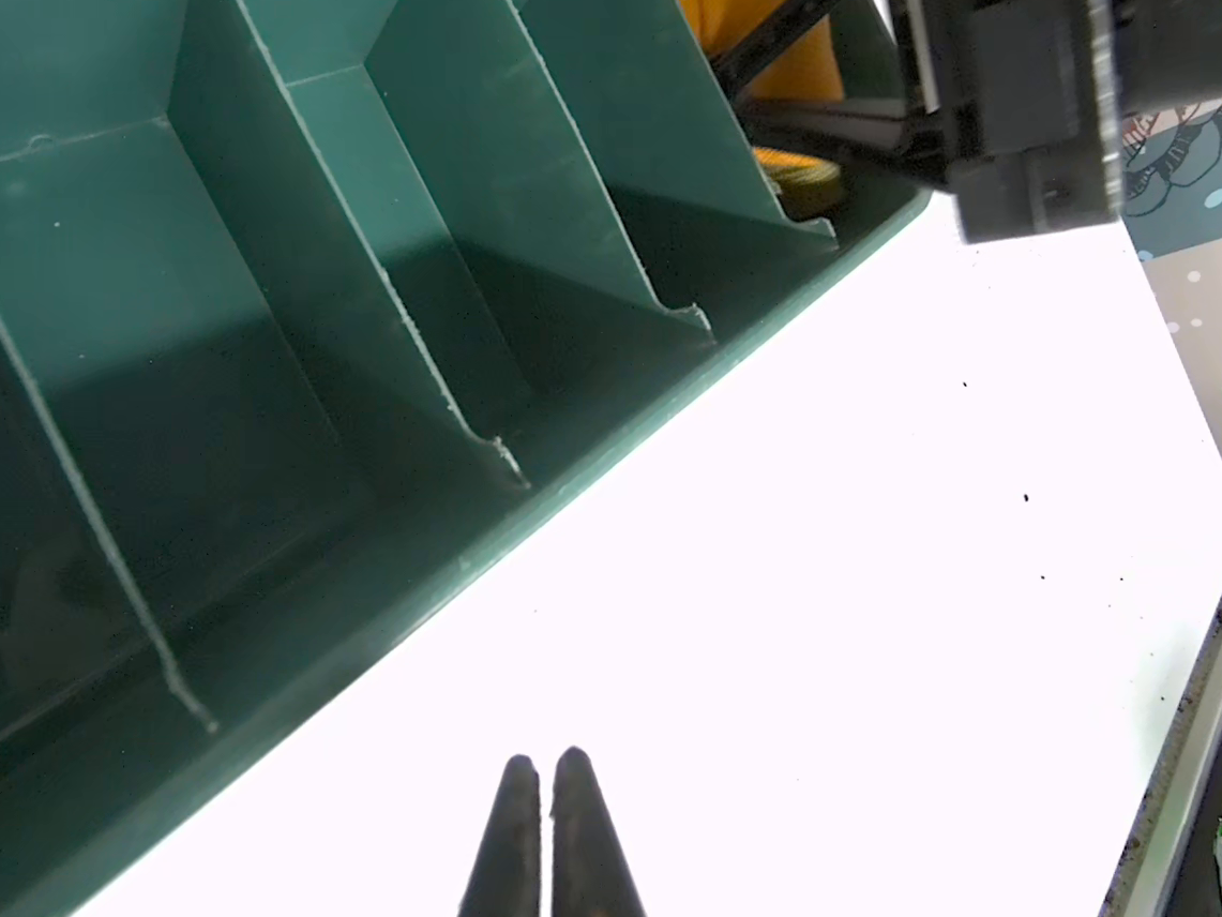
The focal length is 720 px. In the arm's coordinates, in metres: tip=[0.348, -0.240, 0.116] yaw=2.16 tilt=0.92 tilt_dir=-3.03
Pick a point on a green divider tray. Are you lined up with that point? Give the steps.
Green divider tray: at (145, 192)
Going straight down, the gripper lands at: (317, 712)
Offset right in the picture ≈ -0.055 m
Offset up in the picture ≈ 0.115 m
Picture right, in the arm's axes = (cos(yaw), sin(yaw)) = (cos(2.16), sin(2.16)) = (-0.556, 0.831)
Picture up, in the arm's axes = (-sin(yaw), cos(yaw)) = (-0.831, -0.556)
Move = offset right · picture right + offset up · picture up = -0.055 · (-0.556, 0.831) + 0.115 · (-0.831, -0.556) = (-0.065, -0.110) m
New position = tip + move = (0.348, -0.240) + (-0.065, -0.110) = (0.283, -0.350) m
Length of the move = √((-0.065)² + (-0.110)²) = 0.128 m
Lined up (within 0.02 m)? 0.128 ≥ 0.02, so no
